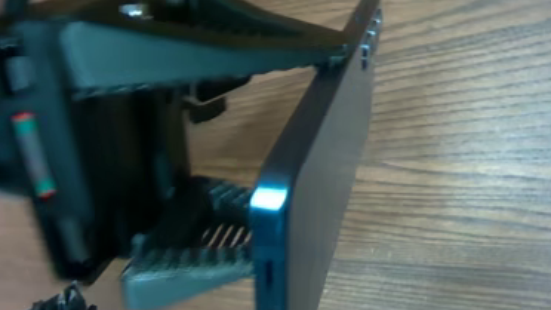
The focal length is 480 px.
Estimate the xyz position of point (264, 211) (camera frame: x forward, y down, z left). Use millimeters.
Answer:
(108, 12, 2)

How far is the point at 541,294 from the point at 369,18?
0.223 metres

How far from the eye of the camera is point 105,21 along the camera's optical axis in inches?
5.10

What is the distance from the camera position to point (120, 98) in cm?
17.2

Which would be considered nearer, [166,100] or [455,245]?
[166,100]

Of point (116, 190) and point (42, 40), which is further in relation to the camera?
point (116, 190)

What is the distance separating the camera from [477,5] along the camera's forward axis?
33.3 centimetres

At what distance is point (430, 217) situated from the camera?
331mm

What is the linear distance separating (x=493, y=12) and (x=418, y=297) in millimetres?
209

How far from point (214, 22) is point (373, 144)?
0.218 metres

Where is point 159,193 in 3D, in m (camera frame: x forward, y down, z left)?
(0.209, 0.016, 0.048)

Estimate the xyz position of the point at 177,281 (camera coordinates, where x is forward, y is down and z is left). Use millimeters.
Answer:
(178, 45, 35)

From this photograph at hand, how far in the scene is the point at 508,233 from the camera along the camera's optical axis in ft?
1.008

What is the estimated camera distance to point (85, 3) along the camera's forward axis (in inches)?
5.18

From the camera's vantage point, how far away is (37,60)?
0.137 m

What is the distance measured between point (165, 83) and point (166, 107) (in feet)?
0.193

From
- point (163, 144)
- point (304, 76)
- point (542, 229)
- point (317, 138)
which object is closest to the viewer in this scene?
point (317, 138)

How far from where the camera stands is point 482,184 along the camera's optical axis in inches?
12.52

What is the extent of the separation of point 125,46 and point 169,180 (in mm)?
86

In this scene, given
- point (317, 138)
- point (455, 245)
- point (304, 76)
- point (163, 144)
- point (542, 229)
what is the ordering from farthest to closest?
point (304, 76) > point (455, 245) > point (542, 229) > point (163, 144) > point (317, 138)

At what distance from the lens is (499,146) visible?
0.316m

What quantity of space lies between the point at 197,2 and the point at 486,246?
0.829 feet
